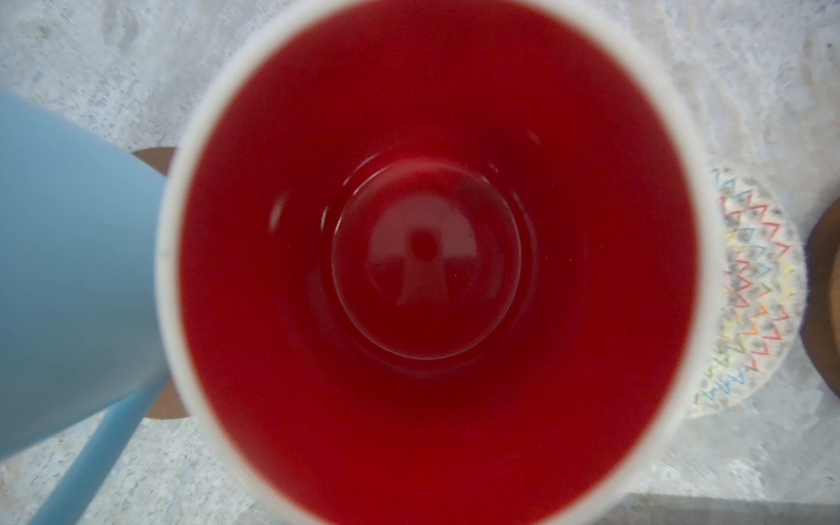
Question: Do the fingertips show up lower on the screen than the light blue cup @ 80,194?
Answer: Yes.

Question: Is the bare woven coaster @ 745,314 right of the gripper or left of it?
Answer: My answer: right.

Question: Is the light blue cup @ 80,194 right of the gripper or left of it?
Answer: My answer: left.

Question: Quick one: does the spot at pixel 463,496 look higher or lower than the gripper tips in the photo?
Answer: The spot at pixel 463,496 is lower in the photo.

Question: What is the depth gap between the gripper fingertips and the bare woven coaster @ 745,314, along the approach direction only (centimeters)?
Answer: 3.9 centimeters ahead.

